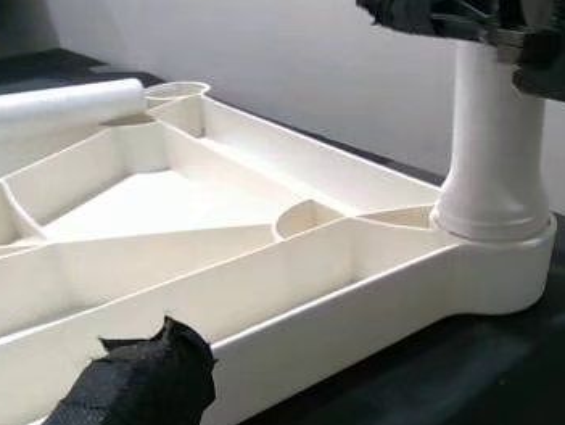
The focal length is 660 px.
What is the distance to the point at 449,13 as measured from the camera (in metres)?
0.243

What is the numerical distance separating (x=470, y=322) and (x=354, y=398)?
82mm

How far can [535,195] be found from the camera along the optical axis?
0.982 ft

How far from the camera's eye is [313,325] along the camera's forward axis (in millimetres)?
256

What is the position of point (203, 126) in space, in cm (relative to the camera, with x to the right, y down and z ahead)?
(-6.5, -7.1, 57.7)

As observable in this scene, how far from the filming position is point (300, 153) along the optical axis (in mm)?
460

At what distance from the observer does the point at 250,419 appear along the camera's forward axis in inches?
10.05

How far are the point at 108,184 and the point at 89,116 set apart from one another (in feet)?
0.171

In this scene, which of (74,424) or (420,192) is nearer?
(74,424)

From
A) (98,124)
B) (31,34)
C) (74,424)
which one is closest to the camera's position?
(74,424)

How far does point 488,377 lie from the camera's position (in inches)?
10.69

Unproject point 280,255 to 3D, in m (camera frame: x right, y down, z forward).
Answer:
(0.000, 0.020, 0.301)

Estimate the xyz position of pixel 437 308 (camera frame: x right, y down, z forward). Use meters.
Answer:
(0.073, 0.045, 0.302)

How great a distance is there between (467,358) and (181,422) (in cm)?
21.9

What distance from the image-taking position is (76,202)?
0.478 metres

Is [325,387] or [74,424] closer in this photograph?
[74,424]

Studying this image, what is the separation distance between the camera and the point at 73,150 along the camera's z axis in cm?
47.5

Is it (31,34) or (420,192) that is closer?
(420,192)

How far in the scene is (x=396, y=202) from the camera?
1.258 ft

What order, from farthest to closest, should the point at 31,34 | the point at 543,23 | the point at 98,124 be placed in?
the point at 31,34 > the point at 98,124 > the point at 543,23

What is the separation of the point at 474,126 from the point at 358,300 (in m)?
0.095

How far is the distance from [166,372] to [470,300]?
247 millimetres

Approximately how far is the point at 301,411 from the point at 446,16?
0.532 ft
